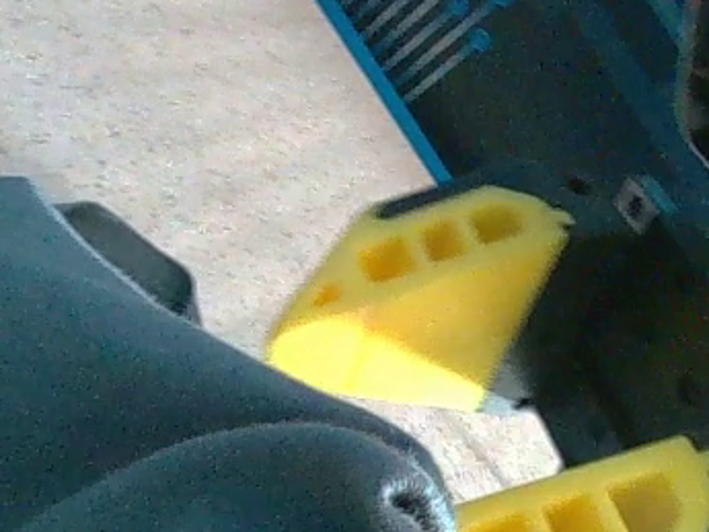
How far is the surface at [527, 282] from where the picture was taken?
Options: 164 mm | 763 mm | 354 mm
164 mm

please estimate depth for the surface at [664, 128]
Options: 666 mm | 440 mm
666 mm

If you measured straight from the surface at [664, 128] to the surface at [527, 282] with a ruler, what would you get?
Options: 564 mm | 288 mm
564 mm

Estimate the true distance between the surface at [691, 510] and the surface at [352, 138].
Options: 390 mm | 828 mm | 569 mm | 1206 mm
569 mm

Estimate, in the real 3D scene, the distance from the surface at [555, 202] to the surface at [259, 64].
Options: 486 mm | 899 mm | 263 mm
486 mm

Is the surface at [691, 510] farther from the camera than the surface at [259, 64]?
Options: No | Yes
No

